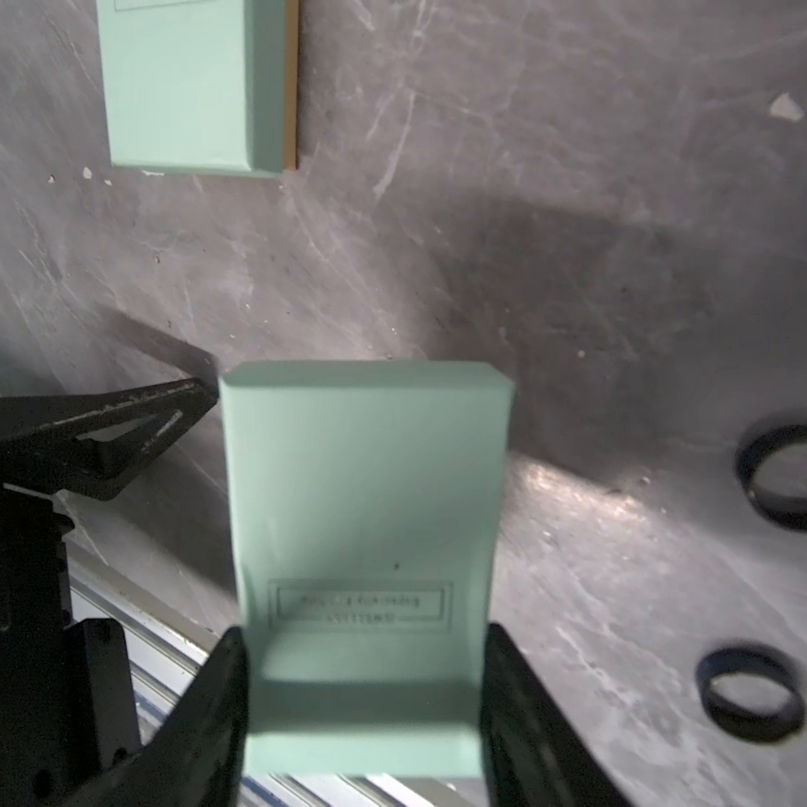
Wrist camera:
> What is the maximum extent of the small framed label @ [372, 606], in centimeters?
3.6 cm.
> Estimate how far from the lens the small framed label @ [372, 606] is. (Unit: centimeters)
8.9 cm.
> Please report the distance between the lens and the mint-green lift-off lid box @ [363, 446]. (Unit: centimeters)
8.4 cm.
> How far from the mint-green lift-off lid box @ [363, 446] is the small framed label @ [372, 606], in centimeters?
3.0 cm.
